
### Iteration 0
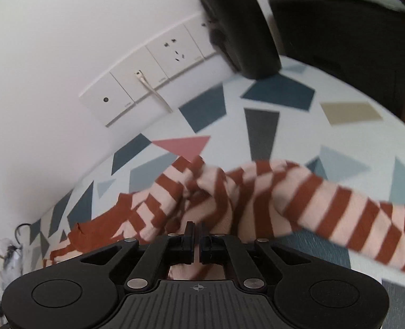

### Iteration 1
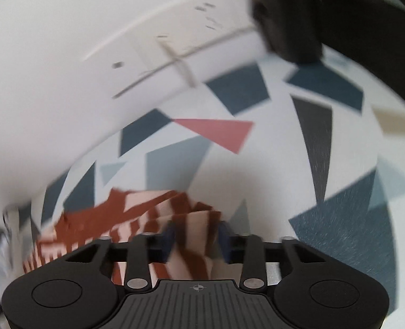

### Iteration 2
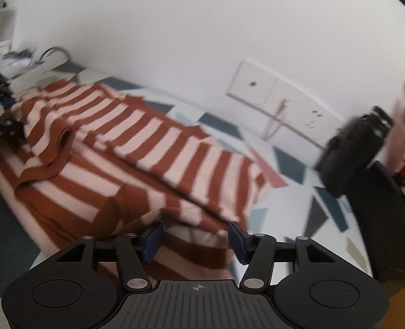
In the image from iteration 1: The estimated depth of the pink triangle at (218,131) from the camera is 26.1 cm.
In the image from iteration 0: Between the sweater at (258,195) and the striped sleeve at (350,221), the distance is 9.5 cm.
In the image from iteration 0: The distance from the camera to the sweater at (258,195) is 18.8 cm.
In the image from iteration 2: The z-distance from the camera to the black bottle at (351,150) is 36.7 cm.
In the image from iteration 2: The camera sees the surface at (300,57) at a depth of 35.3 cm.
